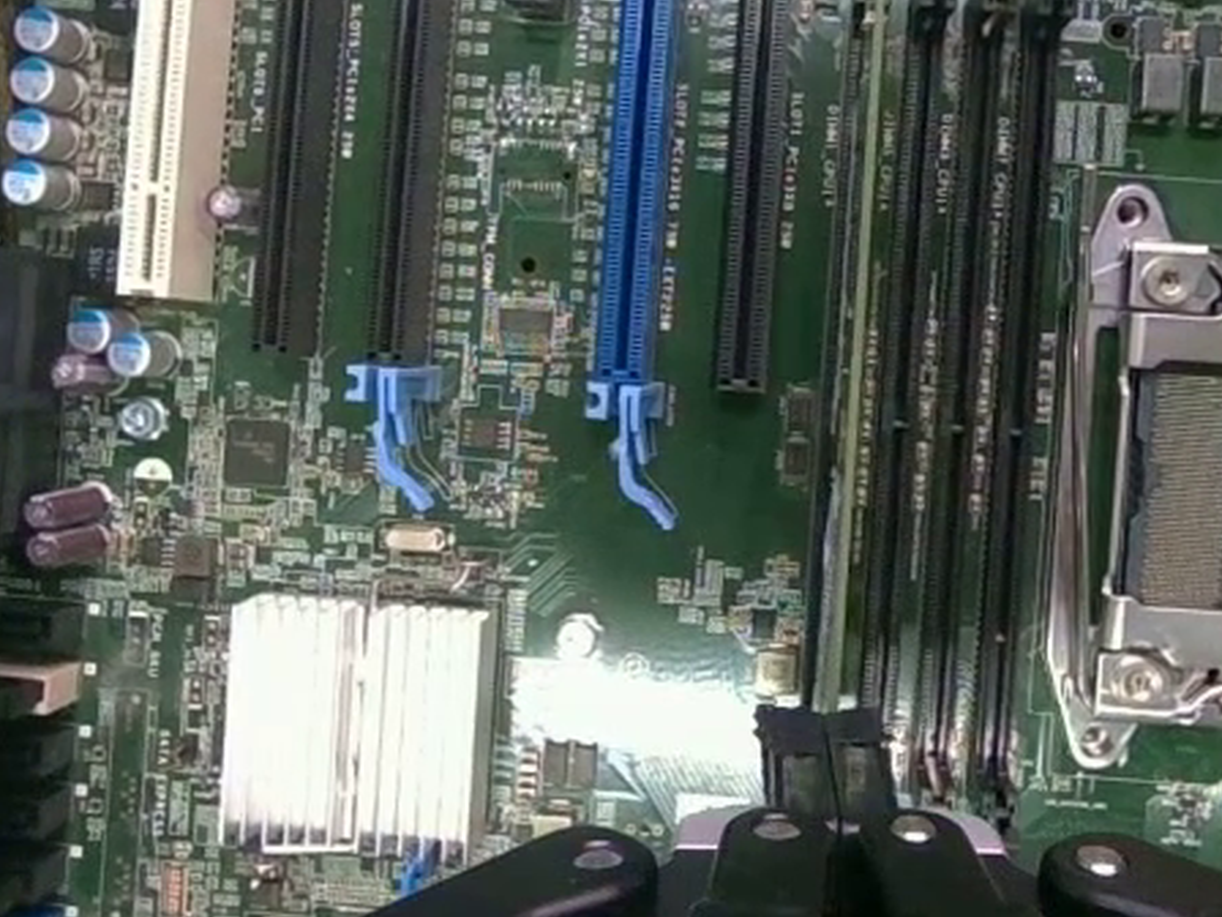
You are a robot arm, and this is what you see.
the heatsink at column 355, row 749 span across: 4.6 cm
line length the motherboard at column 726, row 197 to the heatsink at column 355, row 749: 11.6 cm
